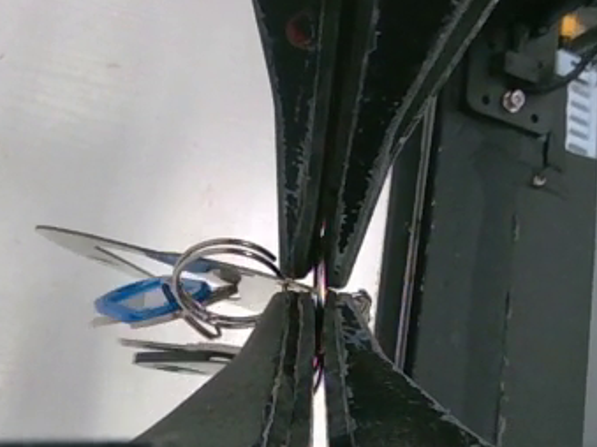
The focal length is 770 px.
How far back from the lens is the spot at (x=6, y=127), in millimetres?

I'd say 373 millimetres.

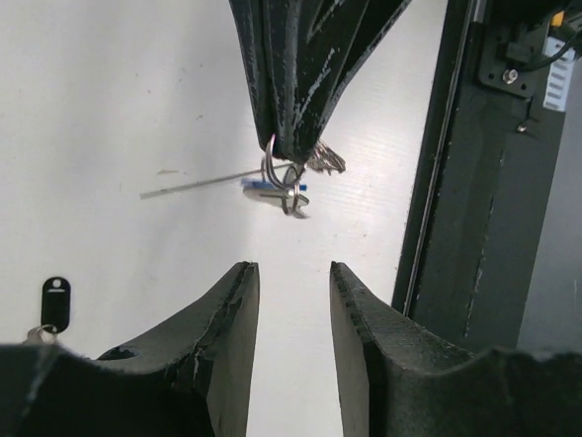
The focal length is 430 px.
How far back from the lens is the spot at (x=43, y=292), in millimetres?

I'd say 361 millimetres.

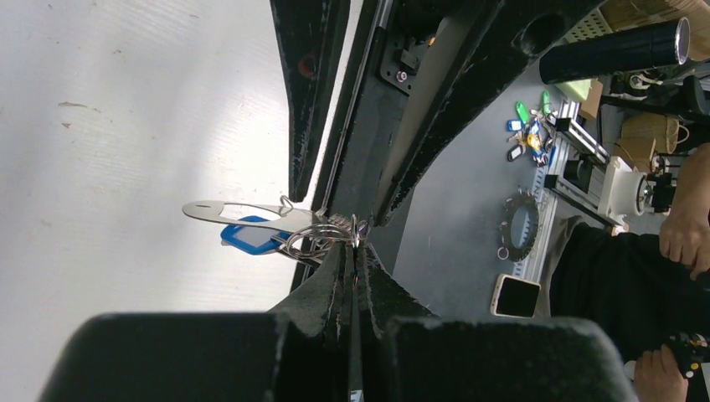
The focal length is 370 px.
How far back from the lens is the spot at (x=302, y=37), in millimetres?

I'd say 88 millimetres.

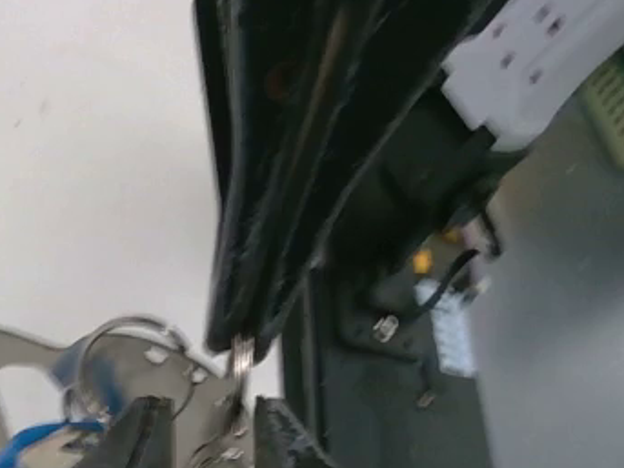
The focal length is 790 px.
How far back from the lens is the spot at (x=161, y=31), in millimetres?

I'd say 623 millimetres.

